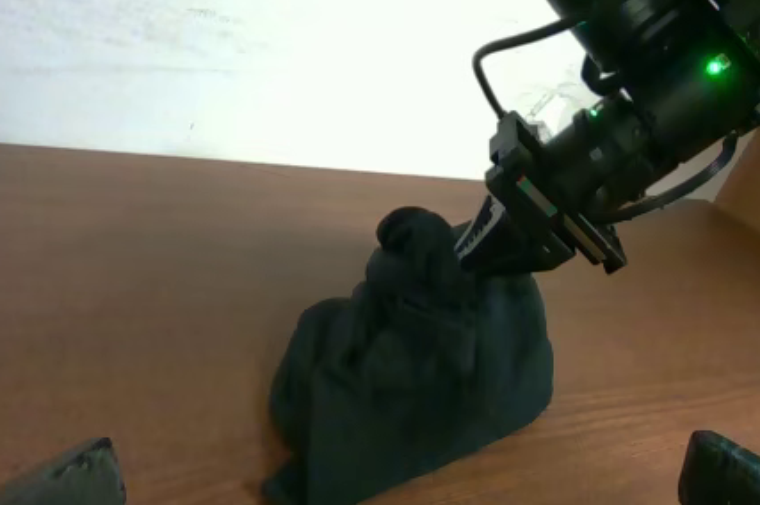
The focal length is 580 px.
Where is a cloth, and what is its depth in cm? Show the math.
Position in the image: (413, 377)
Edges: (306, 310), (470, 452)
Size in pixels = √((470 - 306)² + (452 - 310)²) = 217 px
Real size ≈ 13.6 cm
Distance from the camera = focal length · real size / size in pixels = 580 · 13.6 / 217 = 36.4 cm
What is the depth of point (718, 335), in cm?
59.1
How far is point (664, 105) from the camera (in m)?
0.299
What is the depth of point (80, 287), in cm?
38.0
